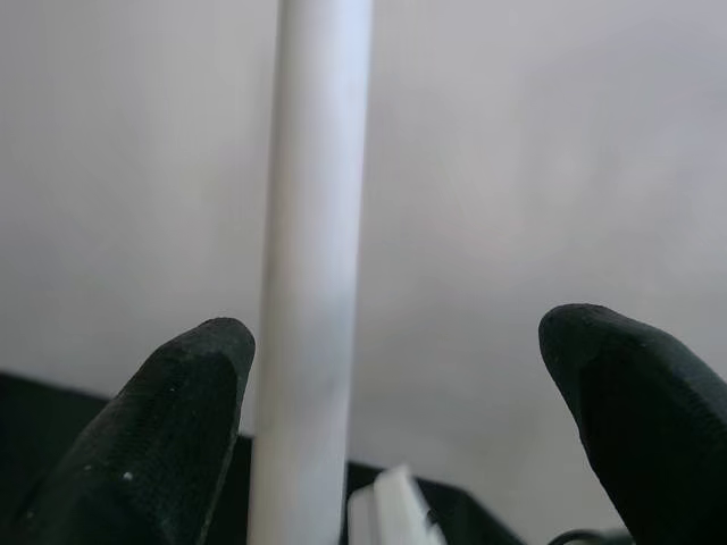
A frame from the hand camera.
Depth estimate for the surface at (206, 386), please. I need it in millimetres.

approx. 74 mm

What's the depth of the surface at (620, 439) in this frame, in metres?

approx. 0.074 m

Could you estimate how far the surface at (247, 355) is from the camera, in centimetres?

approx. 9.5 cm

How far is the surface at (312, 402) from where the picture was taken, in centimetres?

approx. 13.3 cm

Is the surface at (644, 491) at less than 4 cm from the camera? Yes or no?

no

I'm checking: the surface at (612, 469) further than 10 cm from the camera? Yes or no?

no

